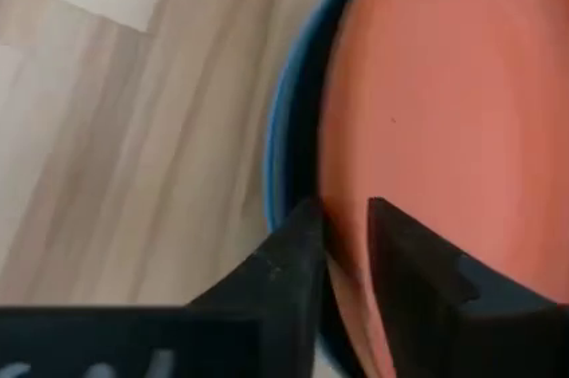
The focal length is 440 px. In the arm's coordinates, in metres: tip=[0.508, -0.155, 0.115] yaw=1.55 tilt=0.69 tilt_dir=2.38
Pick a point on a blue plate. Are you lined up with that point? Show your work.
Blue plate: pixel (290, 150)
Spot straight below the gripper: (350, 213)
Offset right in the image ~ -0.007 m
Offset up in the image ~ 0.018 m
Image right, in the arm's axes = (cos(yaw), sin(yaw)) = (cos(1.55), sin(1.55)) = (0.021, 1.000)
Image up, in the arm's axes = (-sin(yaw), cos(yaw)) = (-1.000, 0.021)
Move = offset right * image right + offset up * image up = -0.007 * (0.021, 1.000) + 0.018 * (-1.000, 0.021) = (-0.018, -0.007) m
Goal = tip + move = (0.508, -0.155) + (-0.018, -0.007) = (0.490, -0.162) m
Distance to move = sqrt((-0.018)**2 + (-0.007)**2) = 0.019 m
Lined up (within 0.02 m)? 0.019 < 0.02, so yes
